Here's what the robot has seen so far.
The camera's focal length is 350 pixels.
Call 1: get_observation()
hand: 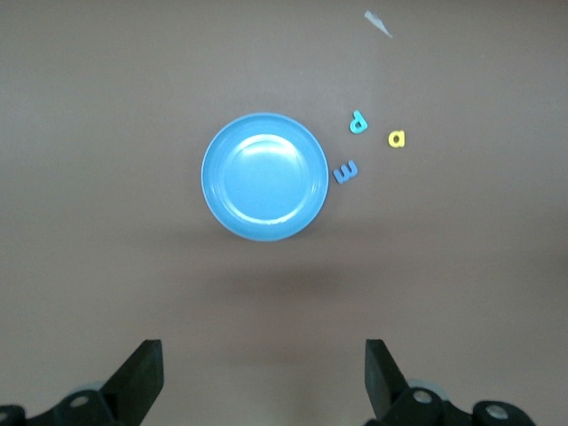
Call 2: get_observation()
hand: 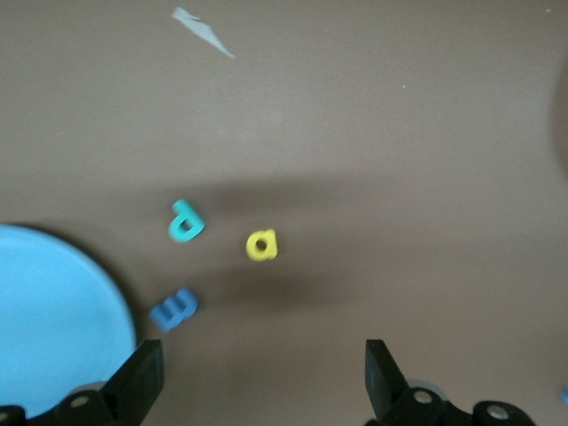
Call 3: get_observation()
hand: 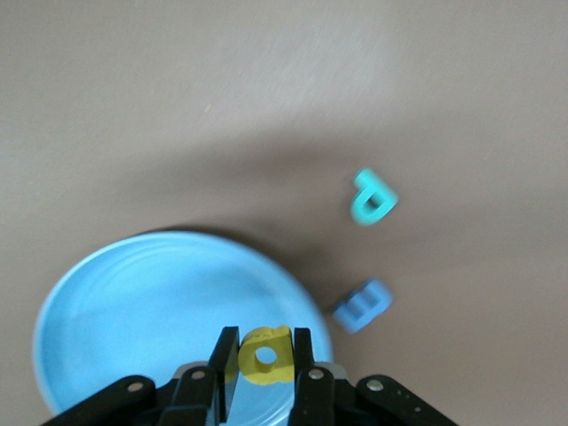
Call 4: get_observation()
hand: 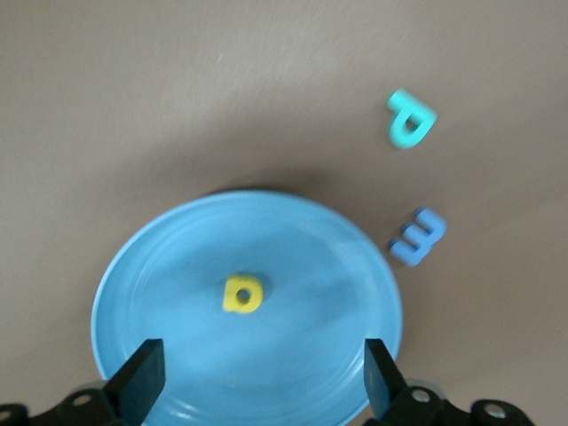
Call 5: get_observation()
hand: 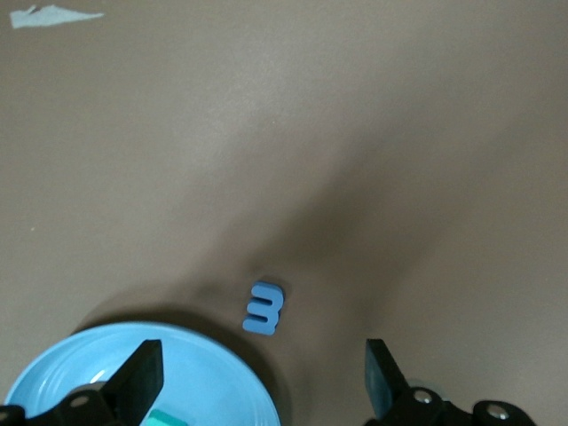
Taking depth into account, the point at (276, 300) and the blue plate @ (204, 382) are nine centimetres apart.
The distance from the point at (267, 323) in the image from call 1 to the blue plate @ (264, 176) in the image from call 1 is twenty-six centimetres.
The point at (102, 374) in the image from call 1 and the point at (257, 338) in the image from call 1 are twenty-nine centimetres apart.
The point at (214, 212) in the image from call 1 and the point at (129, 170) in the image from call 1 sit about sixteen centimetres from each other.
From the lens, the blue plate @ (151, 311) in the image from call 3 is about twenty-four centimetres away.
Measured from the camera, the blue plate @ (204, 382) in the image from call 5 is twenty-six centimetres away.
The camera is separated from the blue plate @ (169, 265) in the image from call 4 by twenty-two centimetres.
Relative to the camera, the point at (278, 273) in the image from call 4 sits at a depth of twenty-three centimetres.
